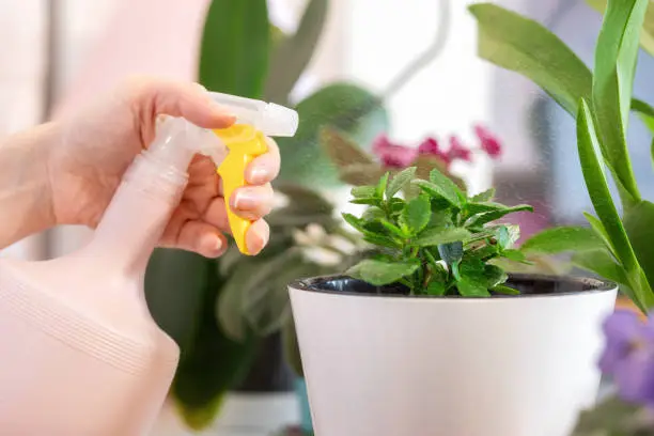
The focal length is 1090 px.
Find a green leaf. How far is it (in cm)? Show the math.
Position in the image: (607, 205)
Endpoints: (581, 103), (643, 306)
Size in the image = sqrt((643 - 581)^2 + (306 - 103)^2) = 212 px
Physical size: about 10.3 cm
Depth = focal length * physical size / size in the image = 1090 * 10.3 / 212 = 53.0 cm
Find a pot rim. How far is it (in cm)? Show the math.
Position in the image: (519, 276)
Endpoints: (289, 285), (616, 289)
Size in the image = sqrt((616 - 289)^2 + (289 - 285)^2) = 327 px
Physical size: about 15.6 cm
Depth = focal length * physical size / size in the image = 1090 * 15.6 / 327 = 52.0 cm
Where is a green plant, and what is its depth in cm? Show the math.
Position in the image: (435, 237)
Endpoints: (343, 216), (523, 259)
Size in the image = sqrt((523 - 343)^2 + (259 - 216)^2) = 185 px
Physical size: about 8.6 cm
Depth = focal length * physical size / size in the image = 1090 * 8.6 / 185 = 50.7 cm
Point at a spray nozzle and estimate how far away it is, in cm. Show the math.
Position in the image: (224, 146)
Endpoints: (162, 166), (297, 119)
Size in the image = sqrt((297 - 162)^2 + (166 - 119)^2) = 143 px
Physical size: about 7.4 cm
Depth = focal length * physical size / size in the image = 1090 * 7.4 / 143 = 56.4 cm
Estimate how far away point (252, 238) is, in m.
0.575
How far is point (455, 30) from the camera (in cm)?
74.1
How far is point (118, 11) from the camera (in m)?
0.834
